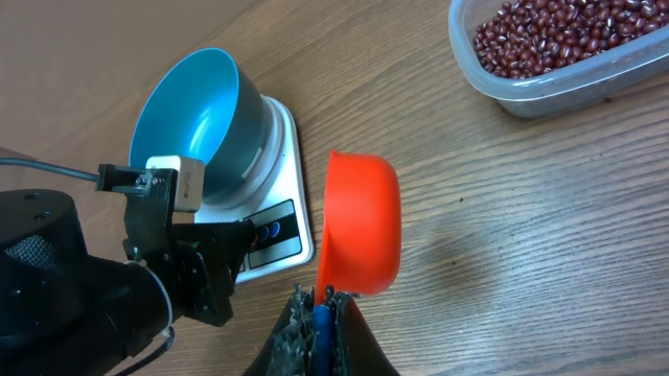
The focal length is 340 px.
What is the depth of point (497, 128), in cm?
27.9
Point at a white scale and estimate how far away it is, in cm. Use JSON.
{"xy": [268, 202], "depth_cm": 35.4}
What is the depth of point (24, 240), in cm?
15.3
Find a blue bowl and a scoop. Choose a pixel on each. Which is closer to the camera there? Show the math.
Blue bowl: at (201, 118), depth ≈ 41.7 cm
Scoop: at (361, 251), depth ≈ 10.3 cm
Depths: 10.3 < 41.7
Closer to the camera: scoop
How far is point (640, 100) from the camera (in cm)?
23.3
